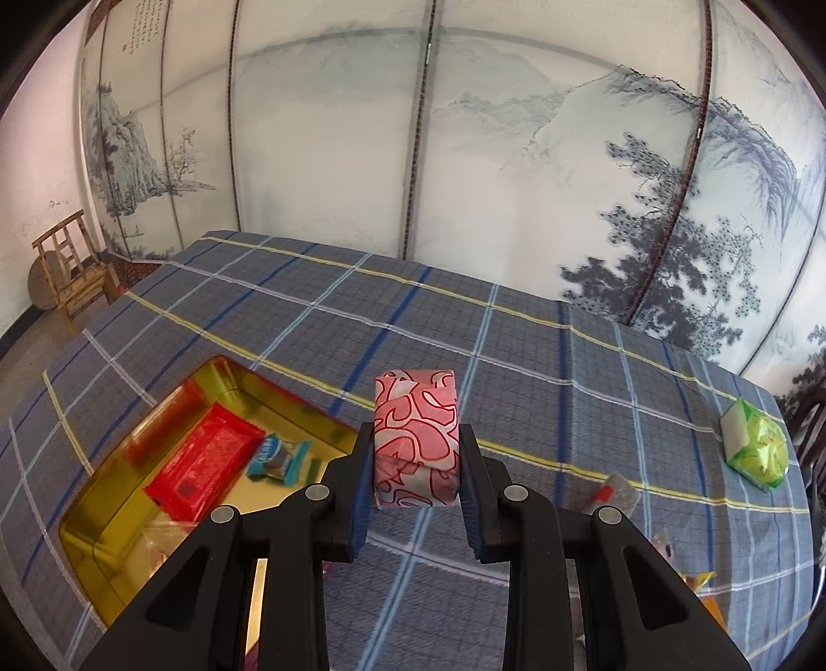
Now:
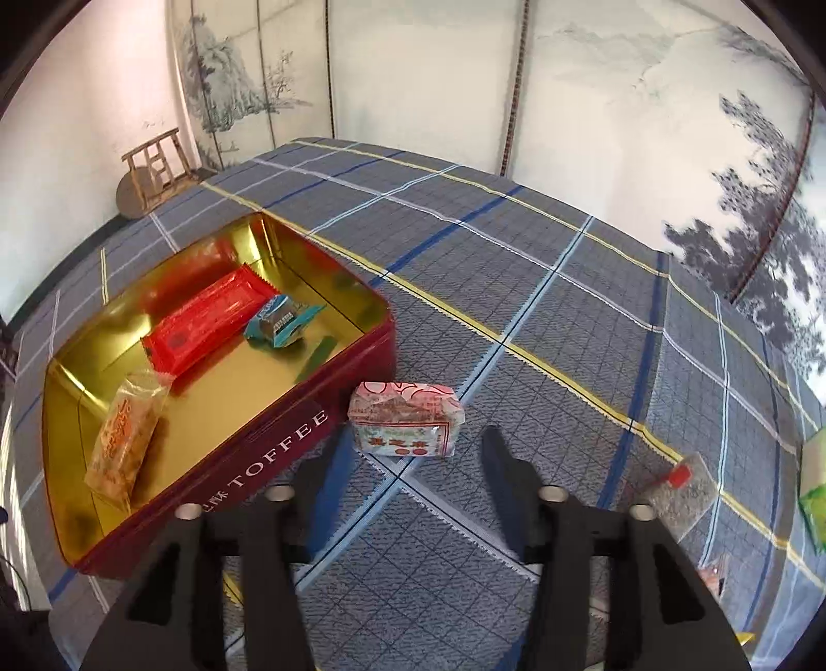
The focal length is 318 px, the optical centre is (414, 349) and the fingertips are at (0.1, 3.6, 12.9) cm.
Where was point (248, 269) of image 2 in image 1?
[221, 407]
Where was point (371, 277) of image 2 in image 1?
[332, 400]
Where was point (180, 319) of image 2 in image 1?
[179, 468]
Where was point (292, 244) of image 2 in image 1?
[250, 377]
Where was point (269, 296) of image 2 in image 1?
[257, 436]
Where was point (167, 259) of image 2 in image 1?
[143, 409]
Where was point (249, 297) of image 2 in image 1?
[237, 438]
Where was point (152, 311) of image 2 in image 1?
[141, 460]
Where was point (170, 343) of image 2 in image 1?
[181, 493]
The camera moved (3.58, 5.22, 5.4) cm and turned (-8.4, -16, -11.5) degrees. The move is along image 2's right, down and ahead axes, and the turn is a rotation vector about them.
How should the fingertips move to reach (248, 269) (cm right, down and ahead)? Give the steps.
Same point in image 1: (221, 407)
Lens distortion: too large to triangulate
Estimated depth ≈ 22.8 cm
Right of the camera ≈ -13.5 cm
Down from the camera ≈ -6.6 cm
Offset = (right, down, depth) − fingertips = (-13.5, -6.6, 22.8) − (0.1, 3.6, 12.9) = (-13.6, -10.2, 9.9) cm
Would closing now pinch that exact spot? no
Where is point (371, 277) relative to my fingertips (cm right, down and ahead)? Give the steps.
Same point in image 1: (332, 400)
Lens distortion: small
Without the rotation = (332, 400) rotated by (8.4, 16, 11.5) degrees = (419, 344)
Disparity in y = 344 − 277 = 67 px
Pixels from centre = 344 − 349 = -5 px
Depth = (focal length × move down − pixels from centre × move ahead) / disparity = (318 × 5.22 − (-5) × 5.4) / 67 = (1659.96 − (-27)) / 67 = 1686.96 / 67 = 25.2 cm
Right of the camera = (x − centre x) × depth / focal length = (371 − 414) × 25.2 / 318 = -3.4 cm
Down from the camera = (y − centre y) × depth / focal length = (277 − 349) × 25.2 / 318 = -5.7 cm
Offset = (right, down, depth) − fingertips = (-3.4, -5.7, 25.2) − (0.1, 3.6, 12.9) = (-3.5, -9.3, 12.3) cm
Would closing now pinch that exact spot? no
